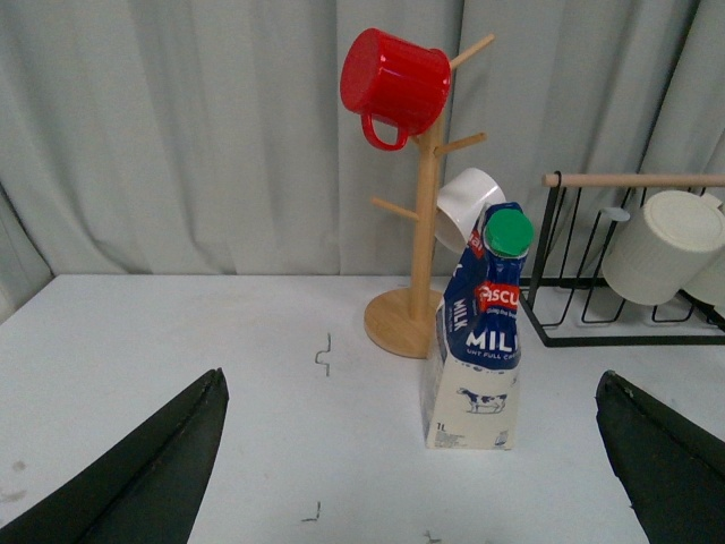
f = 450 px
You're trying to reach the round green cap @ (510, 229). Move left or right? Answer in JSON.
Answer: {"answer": "right"}
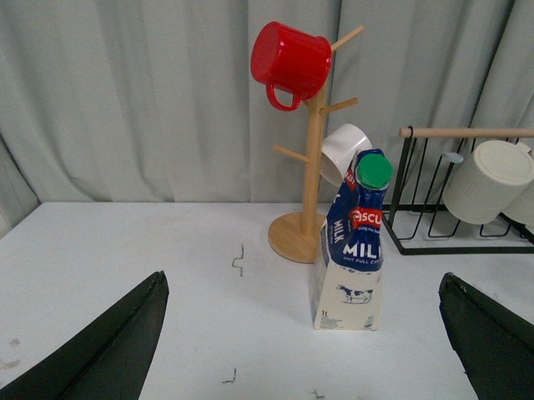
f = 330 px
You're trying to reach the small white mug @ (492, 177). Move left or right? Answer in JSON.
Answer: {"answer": "right"}
